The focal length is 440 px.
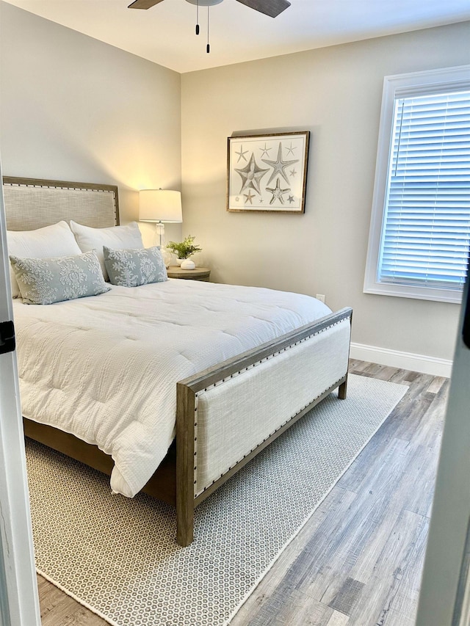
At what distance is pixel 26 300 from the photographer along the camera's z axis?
8.77 ft

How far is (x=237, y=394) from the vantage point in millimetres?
1884

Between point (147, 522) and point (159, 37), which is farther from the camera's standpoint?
point (159, 37)

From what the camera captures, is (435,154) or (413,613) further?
(435,154)

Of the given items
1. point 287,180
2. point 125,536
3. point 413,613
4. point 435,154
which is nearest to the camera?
point 413,613

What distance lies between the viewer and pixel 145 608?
1.47 metres

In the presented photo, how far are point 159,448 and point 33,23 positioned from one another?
3.34 meters

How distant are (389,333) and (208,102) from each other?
9.59 ft

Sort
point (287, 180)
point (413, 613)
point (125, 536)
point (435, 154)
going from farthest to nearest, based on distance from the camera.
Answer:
point (287, 180)
point (435, 154)
point (125, 536)
point (413, 613)

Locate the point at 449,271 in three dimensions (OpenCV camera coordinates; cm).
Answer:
(170, -33, 351)

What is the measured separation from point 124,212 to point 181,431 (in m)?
3.10

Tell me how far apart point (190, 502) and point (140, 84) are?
12.8 feet

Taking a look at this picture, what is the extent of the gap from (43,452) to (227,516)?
1121 millimetres

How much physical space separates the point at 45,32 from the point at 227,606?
12.9 feet

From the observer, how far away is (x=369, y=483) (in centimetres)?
220

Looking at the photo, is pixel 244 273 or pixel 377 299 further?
pixel 244 273

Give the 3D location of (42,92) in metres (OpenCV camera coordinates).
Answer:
(-1.49, -1.71, 3.42)

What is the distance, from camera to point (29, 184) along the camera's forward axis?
337 cm

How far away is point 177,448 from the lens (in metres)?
1.68

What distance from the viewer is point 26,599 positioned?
1.05 meters

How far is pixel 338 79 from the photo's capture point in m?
3.77

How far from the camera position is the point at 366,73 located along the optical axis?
3633 mm

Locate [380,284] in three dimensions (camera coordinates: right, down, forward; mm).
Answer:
(1262, -248, 3828)
